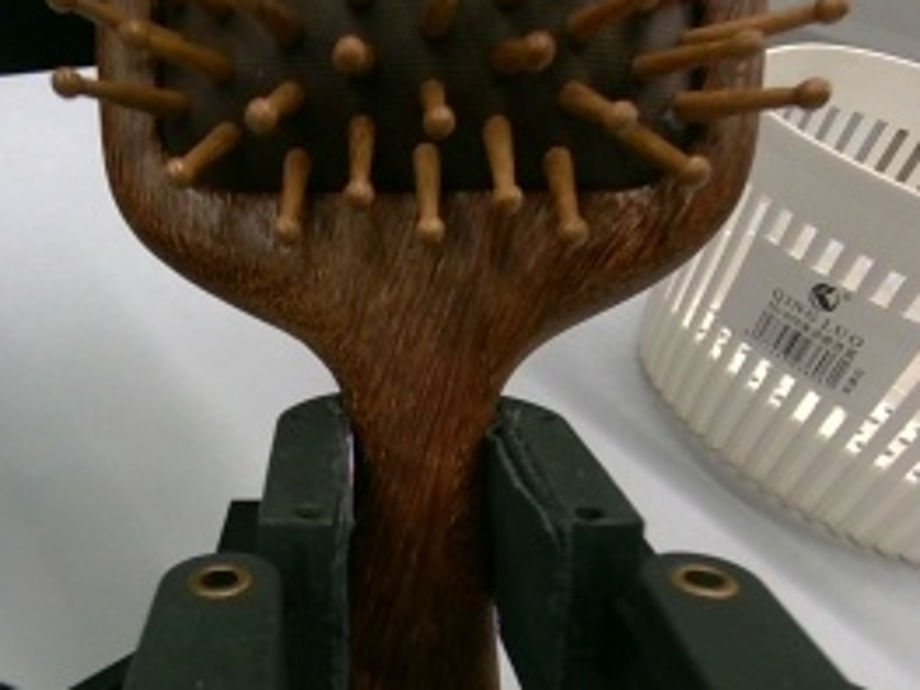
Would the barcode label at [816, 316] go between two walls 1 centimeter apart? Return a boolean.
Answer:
False
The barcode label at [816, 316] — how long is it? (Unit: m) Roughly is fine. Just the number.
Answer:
0.05
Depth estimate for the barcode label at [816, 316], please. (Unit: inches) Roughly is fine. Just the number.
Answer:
8
